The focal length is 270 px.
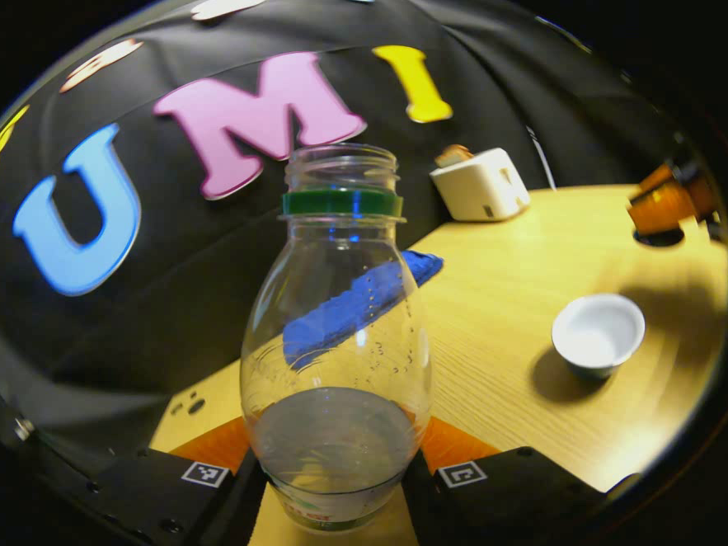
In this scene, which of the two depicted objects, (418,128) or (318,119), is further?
(418,128)

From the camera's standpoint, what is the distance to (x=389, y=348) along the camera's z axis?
6.8cm

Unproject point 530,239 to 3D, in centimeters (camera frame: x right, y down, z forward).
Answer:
(29.4, -7.0, 39.4)

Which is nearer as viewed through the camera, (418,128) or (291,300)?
(291,300)

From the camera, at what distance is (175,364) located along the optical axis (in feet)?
1.306

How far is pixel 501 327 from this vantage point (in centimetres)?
25.8

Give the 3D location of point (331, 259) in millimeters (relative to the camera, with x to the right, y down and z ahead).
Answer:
(-9, -4, 70)

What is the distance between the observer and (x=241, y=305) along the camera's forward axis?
1.439 ft

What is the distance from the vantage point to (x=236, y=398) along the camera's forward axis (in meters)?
0.335

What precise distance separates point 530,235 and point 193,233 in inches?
23.00

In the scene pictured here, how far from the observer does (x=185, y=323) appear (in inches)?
15.42

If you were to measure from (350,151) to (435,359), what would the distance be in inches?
10.05

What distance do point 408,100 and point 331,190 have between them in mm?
599

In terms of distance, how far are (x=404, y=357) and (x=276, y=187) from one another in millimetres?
425

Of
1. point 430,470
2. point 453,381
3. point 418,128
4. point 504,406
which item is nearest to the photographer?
point 430,470

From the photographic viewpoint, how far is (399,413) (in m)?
0.067

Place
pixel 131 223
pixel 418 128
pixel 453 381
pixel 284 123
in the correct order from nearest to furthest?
pixel 453 381
pixel 131 223
pixel 284 123
pixel 418 128

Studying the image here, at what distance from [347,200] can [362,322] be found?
3.7 centimetres

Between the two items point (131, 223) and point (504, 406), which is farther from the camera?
point (131, 223)

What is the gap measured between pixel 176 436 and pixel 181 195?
1.544 ft

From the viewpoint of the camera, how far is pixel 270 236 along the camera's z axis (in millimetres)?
430

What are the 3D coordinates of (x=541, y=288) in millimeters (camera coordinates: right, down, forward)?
(225, 18, 278)

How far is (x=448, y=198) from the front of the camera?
58.1 centimetres
